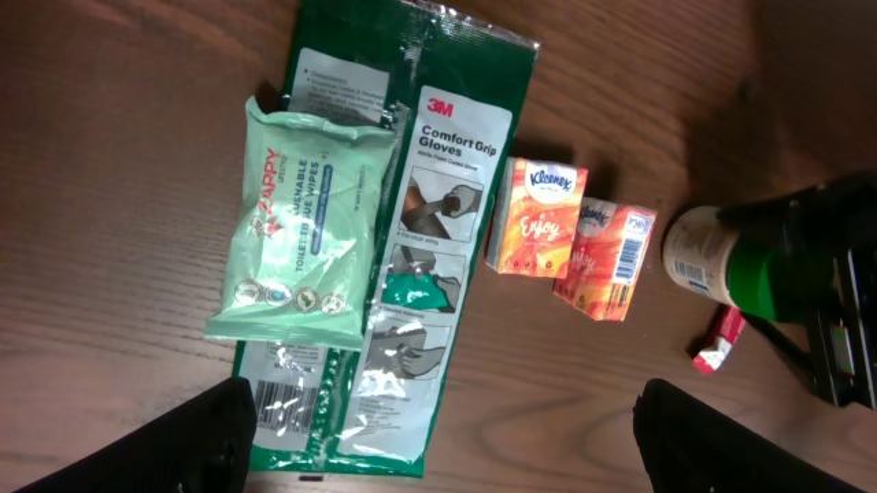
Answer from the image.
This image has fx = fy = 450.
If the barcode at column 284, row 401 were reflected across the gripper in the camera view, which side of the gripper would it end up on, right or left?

Right.

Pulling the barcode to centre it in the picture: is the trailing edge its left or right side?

Left.

